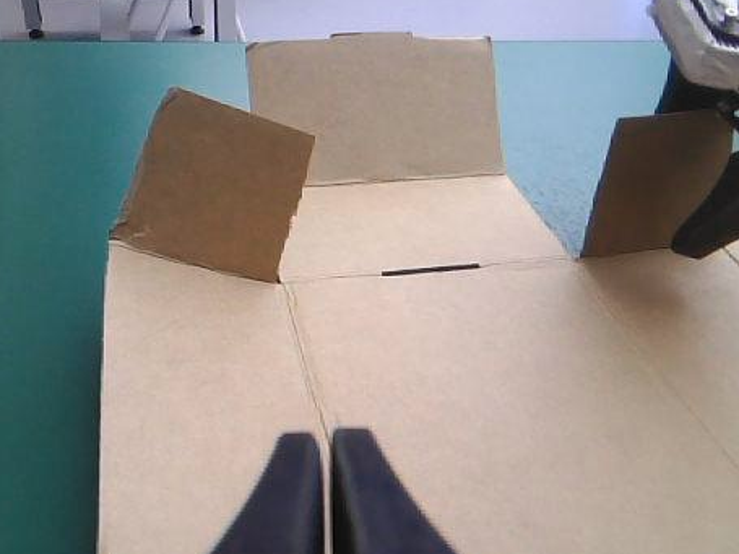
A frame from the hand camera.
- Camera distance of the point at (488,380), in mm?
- approx. 406 mm
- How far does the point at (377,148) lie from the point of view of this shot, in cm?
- approx. 54.6 cm
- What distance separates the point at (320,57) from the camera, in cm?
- approx. 53.0 cm
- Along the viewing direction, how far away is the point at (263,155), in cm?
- approx. 40.9 cm
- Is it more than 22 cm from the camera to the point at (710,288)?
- yes
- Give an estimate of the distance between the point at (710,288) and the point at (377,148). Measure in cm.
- approx. 22.3 cm
